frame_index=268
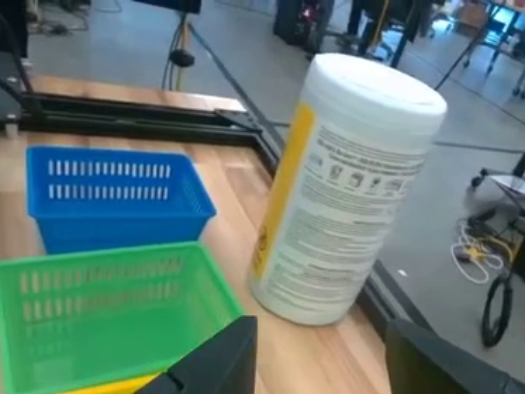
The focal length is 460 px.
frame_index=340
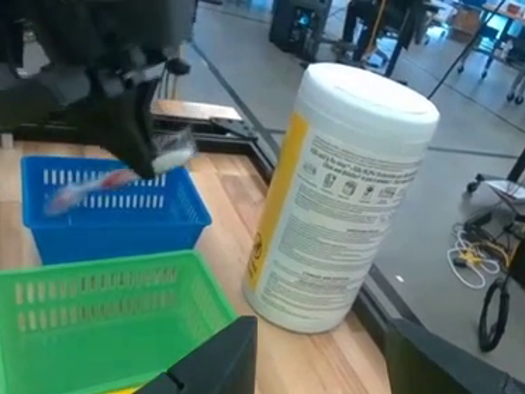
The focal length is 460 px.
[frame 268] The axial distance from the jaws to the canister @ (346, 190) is 9.2 inches.
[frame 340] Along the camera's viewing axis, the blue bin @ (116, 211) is 18.9 inches out.
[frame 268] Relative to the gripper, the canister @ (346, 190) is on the right.
